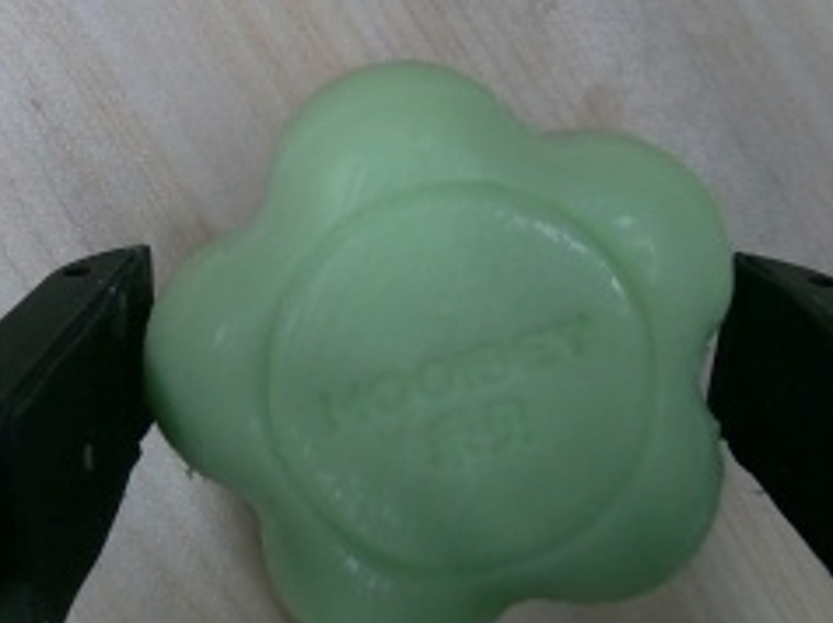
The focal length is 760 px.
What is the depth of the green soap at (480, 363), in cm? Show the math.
Real span ≈ 5.5 cm
Opposite edges: (148, 345), (693, 375)
Apparent span = √((693 - 148)² + (375 - 345)²) = 546 px
Depth = focal length · real span / apparent span = 760 · 5.5 / 546 = 7.7 cm
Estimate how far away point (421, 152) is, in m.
0.074
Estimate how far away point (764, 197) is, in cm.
11.0
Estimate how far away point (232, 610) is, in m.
0.112
